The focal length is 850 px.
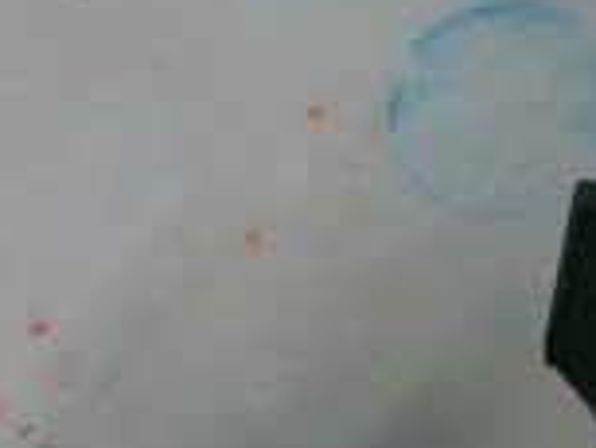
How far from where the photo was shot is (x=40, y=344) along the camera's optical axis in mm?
163

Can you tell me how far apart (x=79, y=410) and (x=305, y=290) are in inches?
1.88

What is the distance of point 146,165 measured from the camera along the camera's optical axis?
7.01 inches

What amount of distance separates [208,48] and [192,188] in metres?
0.036

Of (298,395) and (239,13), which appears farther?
(239,13)

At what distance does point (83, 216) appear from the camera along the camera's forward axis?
0.176m

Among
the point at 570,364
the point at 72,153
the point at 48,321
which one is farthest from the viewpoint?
the point at 72,153

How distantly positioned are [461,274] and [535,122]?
3.3 cm

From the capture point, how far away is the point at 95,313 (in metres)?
0.163

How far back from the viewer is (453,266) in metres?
0.150

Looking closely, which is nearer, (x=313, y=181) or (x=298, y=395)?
(x=298, y=395)

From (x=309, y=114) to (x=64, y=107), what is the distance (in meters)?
0.059

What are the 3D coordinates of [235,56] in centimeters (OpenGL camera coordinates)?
(-1.4, 3.6, -18.7)

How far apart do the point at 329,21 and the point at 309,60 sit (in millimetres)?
11

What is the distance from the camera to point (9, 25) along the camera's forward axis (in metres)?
0.212

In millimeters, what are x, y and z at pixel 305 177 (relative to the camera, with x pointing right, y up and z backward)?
(1, 9, -167)

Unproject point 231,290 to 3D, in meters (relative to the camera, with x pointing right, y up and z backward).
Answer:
(-0.013, -0.013, -0.158)

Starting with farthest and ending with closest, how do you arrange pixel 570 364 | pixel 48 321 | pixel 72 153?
pixel 72 153, pixel 48 321, pixel 570 364

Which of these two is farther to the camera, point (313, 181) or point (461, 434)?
point (313, 181)

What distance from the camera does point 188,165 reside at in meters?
0.175

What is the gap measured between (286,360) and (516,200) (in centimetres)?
4.9

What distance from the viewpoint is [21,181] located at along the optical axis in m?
0.185

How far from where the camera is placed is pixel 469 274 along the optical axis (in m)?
0.149
